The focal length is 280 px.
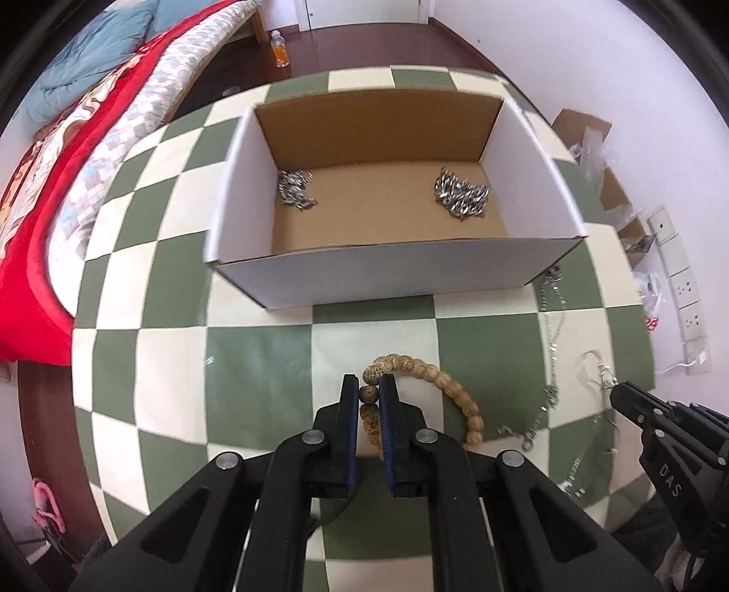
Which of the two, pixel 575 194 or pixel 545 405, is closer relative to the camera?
pixel 545 405

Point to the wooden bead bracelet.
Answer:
(449, 385)

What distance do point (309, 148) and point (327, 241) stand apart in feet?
0.246

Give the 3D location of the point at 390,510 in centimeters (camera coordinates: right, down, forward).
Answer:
(1.4, 12.0, 13.4)

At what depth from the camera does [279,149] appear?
17.4cm

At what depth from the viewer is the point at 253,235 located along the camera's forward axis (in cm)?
14.7

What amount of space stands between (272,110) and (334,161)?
66 mm

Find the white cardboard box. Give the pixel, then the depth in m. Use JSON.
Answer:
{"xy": [383, 278], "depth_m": 0.138}

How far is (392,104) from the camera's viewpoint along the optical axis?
0.486 feet

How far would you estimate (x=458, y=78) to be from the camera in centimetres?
24.7

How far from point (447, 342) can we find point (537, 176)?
11.6 cm

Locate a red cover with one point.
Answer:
[41, 255]

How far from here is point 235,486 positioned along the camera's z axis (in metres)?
0.057

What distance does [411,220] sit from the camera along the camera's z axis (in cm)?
18.4

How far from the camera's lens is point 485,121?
158 mm

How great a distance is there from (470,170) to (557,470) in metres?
0.236

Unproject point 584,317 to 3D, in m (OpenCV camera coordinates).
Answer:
(0.163, 0.007, 0.163)

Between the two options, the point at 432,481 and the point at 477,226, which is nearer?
the point at 432,481

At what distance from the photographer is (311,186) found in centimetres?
19.4
